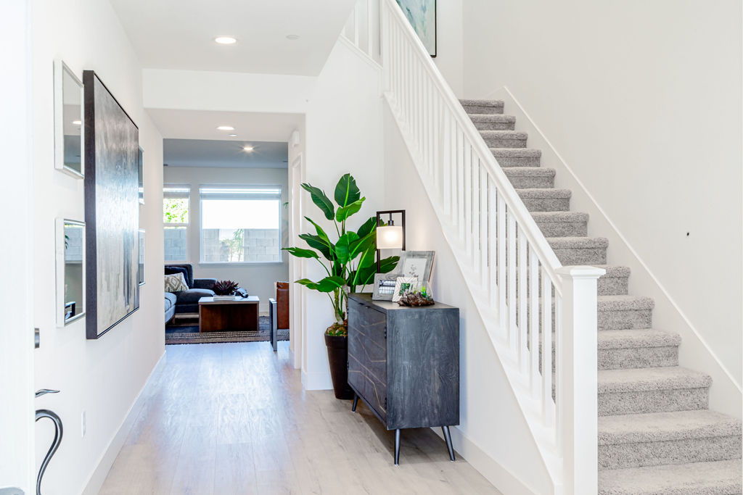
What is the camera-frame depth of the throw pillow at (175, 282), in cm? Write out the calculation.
Edges: (164, 287), (188, 287)
True span across the view ≈ 38.0 cm
Apparent span = 188 - 164 = 24 px
Focal length ≈ 610 px
Distance from the camera = focal length * true span / apparent span = 610 * 38.0 / 24 = 965.8 cm
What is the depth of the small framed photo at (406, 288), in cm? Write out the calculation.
Edges: (398, 276), (398, 302)
True span across the view ≈ 16.3 cm
Apparent span = 302 - 276 = 26 px
Distance from the camera = focal length * true span / apparent span = 610 * 16.3 / 26 = 382.4 cm
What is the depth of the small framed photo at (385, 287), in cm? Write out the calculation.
Edges: (390, 272), (390, 301)
True span across the view ≈ 19.3 cm
Apparent span = 301 - 272 = 29 px
Distance from the camera = focal length * true span / apparent span = 610 * 19.3 / 29 = 406.0 cm
